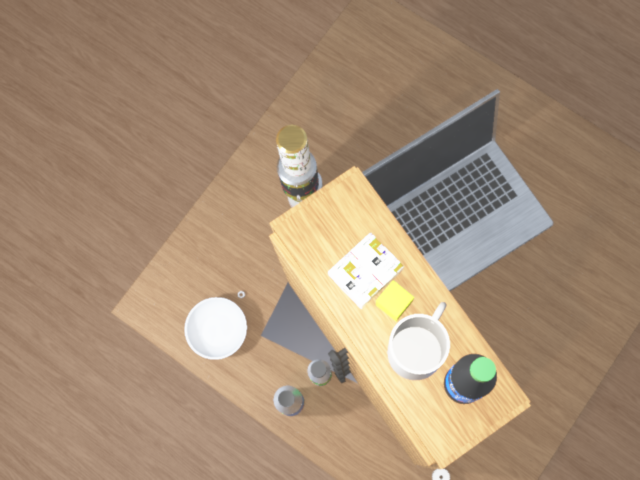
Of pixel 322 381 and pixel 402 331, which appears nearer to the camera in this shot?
pixel 402 331

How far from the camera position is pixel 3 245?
8.687 feet

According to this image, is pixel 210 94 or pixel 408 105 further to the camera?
pixel 210 94

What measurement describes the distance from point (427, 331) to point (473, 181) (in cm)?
57.6

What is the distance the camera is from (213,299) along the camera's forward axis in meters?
1.798

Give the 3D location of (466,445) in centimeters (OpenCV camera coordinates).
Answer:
(21.6, 30.3, 132.8)

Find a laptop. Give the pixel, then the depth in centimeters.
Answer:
(460,195), 185.0 centimeters

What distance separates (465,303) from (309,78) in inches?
23.04

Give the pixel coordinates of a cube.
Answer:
(394, 301)

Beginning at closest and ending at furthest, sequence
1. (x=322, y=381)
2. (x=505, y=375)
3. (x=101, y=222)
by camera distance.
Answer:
(x=505, y=375)
(x=322, y=381)
(x=101, y=222)

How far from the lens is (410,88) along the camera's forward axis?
1.924 meters

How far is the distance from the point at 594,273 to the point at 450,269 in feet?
0.950

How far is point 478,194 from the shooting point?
1849 mm

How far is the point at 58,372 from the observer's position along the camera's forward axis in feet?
8.371

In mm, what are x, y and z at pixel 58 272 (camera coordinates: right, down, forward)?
(-761, 95, 2621)

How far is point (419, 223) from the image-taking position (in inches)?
72.44

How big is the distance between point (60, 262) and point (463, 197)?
4.321 feet

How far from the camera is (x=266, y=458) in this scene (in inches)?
97.19

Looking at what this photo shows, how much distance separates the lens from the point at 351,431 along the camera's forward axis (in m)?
1.761
